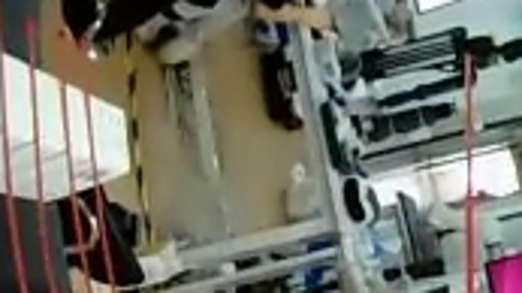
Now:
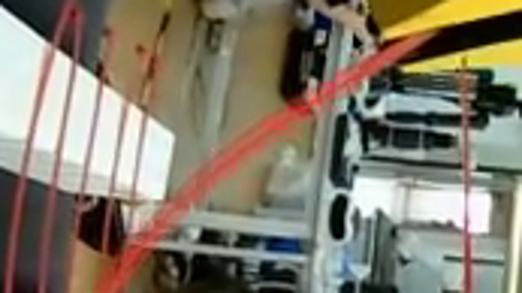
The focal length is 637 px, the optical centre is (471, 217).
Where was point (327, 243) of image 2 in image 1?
[350, 228]
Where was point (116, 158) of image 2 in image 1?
[66, 134]
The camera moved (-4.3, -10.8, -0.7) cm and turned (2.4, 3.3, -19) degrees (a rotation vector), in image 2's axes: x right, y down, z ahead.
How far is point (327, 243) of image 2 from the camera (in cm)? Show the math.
Same point in image 1: (350, 228)
Lens distortion: small
Without the rotation = (350, 228) rotated by (-2.4, -3.3, 19) degrees = (311, 208)
Shift in y = 208 − 243 = -35 px
Pixels from centre = 208 − 217 = -9 px
Depth = (focal length × move down − pixels from centre × move ahead) ÷ shift = (637 × (-10.8) − (-9) × (-0.7)) ÷ (-35) = (-6879.6 − 6.3) ÷ (-35) = -6885.9 ÷ (-35) = 196.7 cm
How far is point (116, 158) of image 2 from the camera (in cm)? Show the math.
Same point in image 1: (66, 134)
Lens distortion: too large to triangulate
Depth ≈ 41.4 cm
